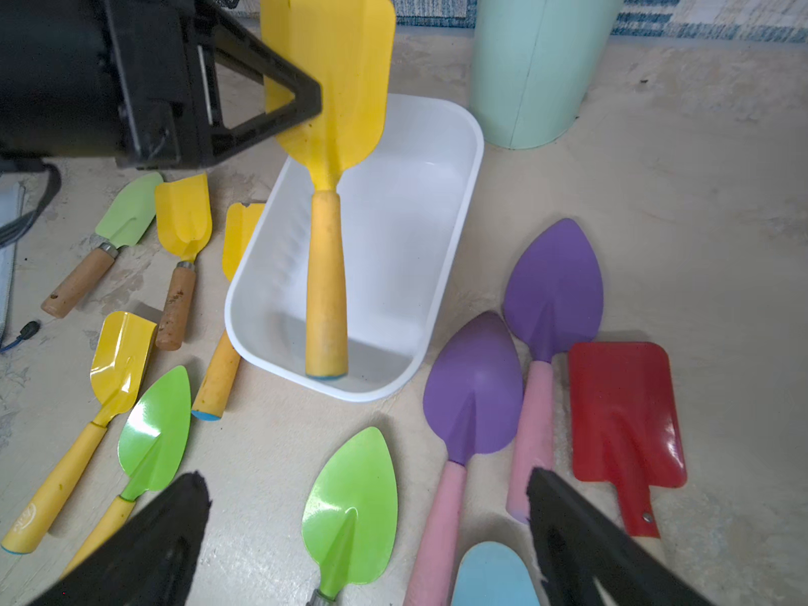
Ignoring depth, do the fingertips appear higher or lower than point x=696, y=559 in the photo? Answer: higher
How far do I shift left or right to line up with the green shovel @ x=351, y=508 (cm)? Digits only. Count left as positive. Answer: +1
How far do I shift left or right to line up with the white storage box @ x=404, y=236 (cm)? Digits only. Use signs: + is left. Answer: -4
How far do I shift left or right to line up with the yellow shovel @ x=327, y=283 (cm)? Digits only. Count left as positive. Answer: +2
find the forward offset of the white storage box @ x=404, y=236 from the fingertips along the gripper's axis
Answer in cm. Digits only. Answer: 27
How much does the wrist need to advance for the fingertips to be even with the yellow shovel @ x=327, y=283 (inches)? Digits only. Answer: 5
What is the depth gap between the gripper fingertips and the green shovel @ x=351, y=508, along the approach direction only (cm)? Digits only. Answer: 11
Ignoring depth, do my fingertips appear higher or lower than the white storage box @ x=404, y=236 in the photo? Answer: lower
